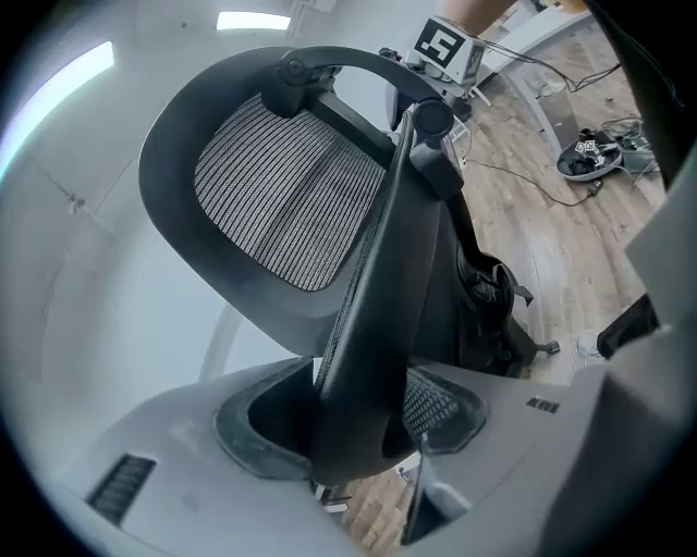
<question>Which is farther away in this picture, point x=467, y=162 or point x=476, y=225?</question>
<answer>Point x=467, y=162</answer>
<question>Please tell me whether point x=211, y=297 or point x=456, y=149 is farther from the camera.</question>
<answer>Point x=456, y=149</answer>
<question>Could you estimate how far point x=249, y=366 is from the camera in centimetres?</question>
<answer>114.8cm</answer>
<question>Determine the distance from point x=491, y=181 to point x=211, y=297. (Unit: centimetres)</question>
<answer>242.2cm</answer>
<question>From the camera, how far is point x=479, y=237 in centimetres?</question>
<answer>96.0cm</answer>
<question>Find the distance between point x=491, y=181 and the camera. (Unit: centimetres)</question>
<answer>96.4cm</answer>
